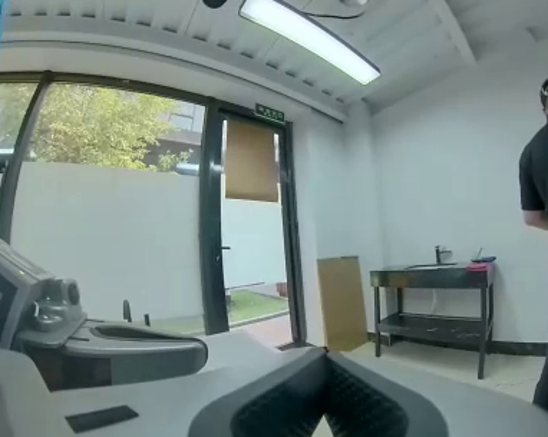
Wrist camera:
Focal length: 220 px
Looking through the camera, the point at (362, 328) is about 2.00 metres away.
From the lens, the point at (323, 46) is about 1.31 metres away.
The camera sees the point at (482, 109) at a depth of 1.25 metres.
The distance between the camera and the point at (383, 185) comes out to 2.19 metres.
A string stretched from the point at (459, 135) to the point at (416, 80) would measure 0.85 metres.
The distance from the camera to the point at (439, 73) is 1.59 metres.
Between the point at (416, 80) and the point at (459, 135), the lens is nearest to the point at (459, 135).
